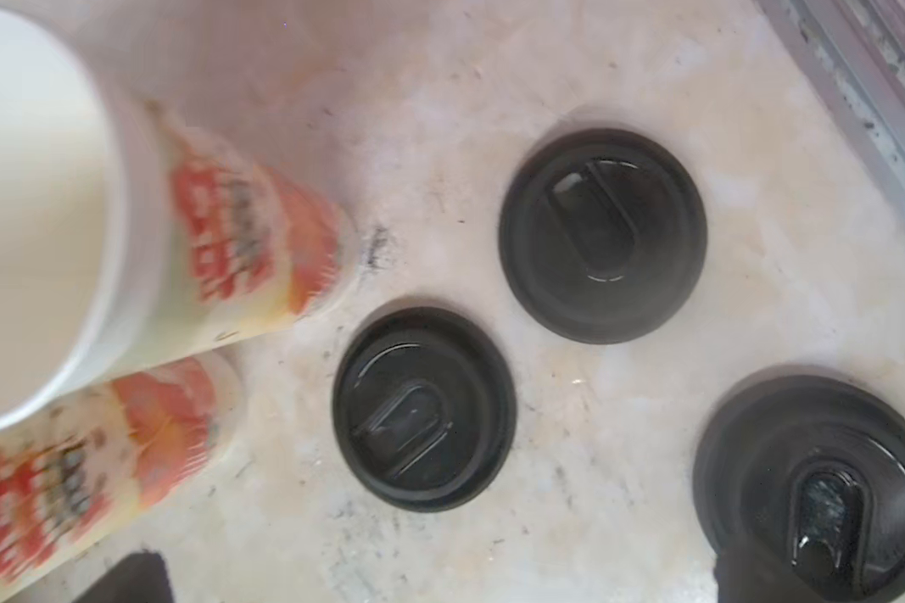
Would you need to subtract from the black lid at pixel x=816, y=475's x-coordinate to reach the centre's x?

Yes.

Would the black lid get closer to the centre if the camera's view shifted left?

No.

